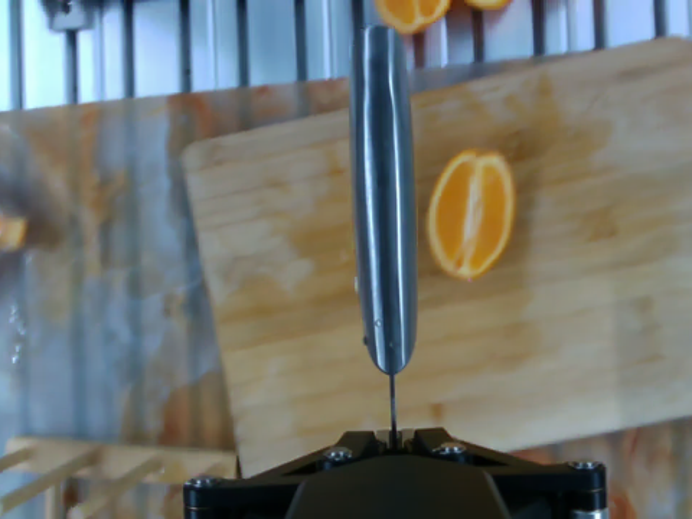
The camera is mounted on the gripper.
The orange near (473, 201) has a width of 5.1 centimeters.
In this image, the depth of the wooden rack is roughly 43.0 centimeters.
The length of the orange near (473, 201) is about 7.6 centimeters.
